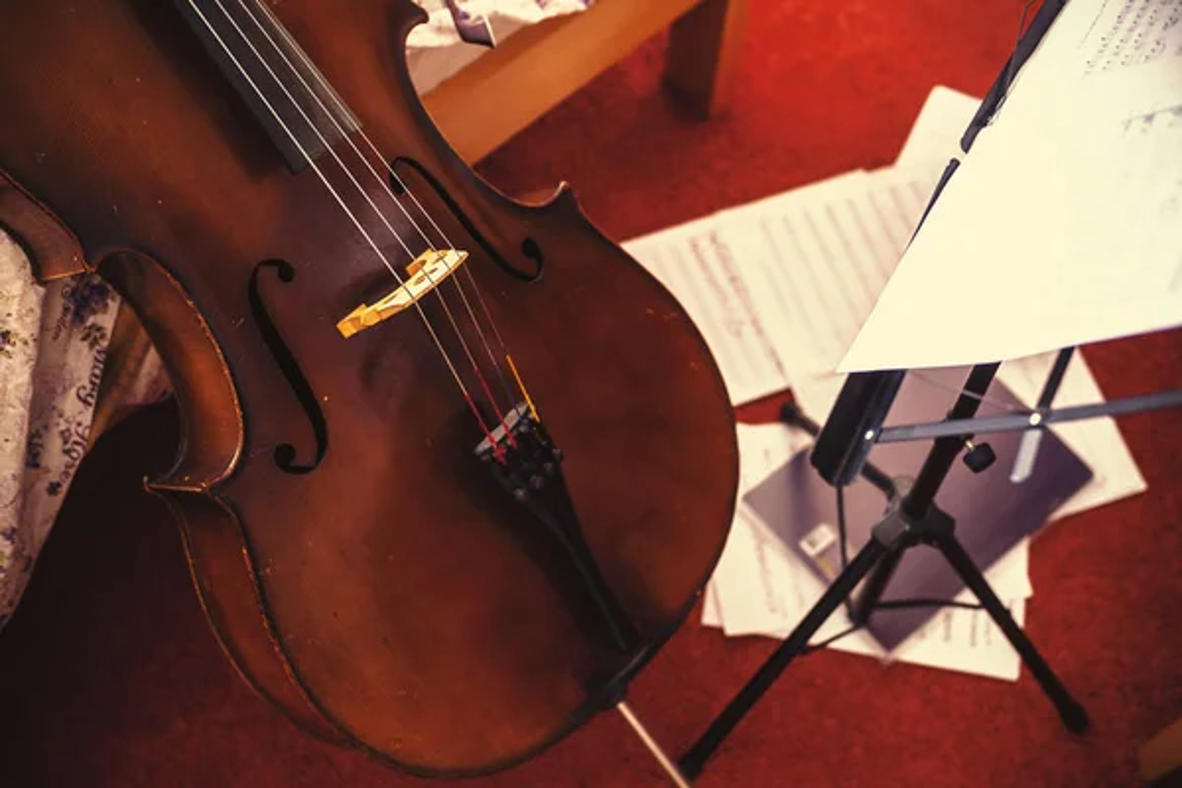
When the cello bridge at column 408, row 290 and the black music stand tripod leg at column 790, row 647 are compared by camera distance, the farther is the black music stand tripod leg.
The f-hole at column 288, row 371 and the music stand tripod base at column 883, row 558 differ in depth, and the closer of them is the f-hole.
Relative to the camera, the sheet music page at column 737, row 290 sits at a depth of 139cm.
From the camera's viewpoint, the farther of point column 958, row 664 and point column 266, row 493 is point column 958, row 664.
